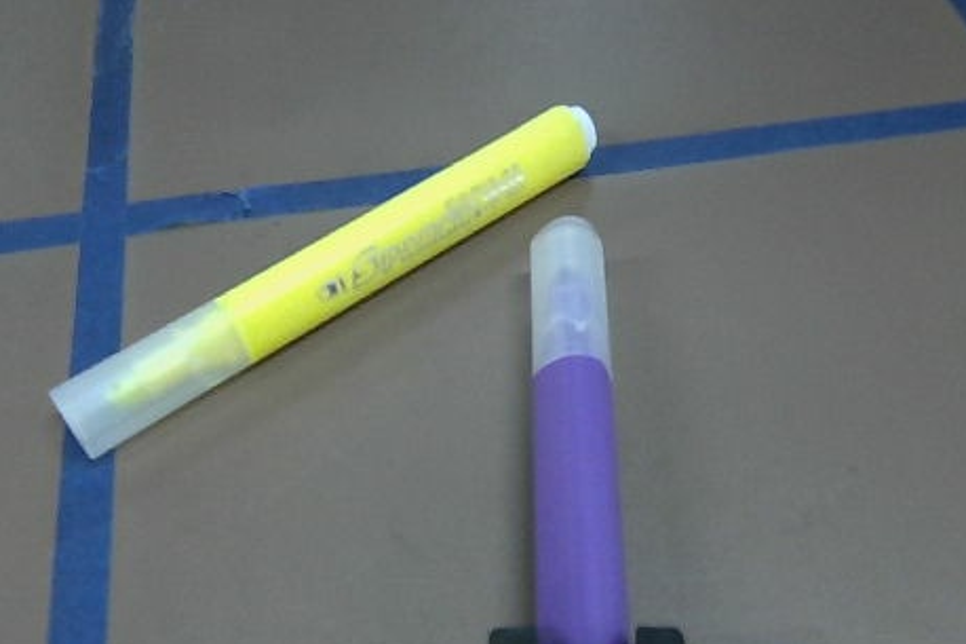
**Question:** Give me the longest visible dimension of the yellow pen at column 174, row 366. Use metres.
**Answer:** About 0.129 metres

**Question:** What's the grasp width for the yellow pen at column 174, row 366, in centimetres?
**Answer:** About 1.5 centimetres

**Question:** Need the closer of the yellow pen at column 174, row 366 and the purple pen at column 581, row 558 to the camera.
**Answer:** The purple pen

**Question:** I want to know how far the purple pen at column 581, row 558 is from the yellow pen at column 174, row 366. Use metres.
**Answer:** About 0.089 metres

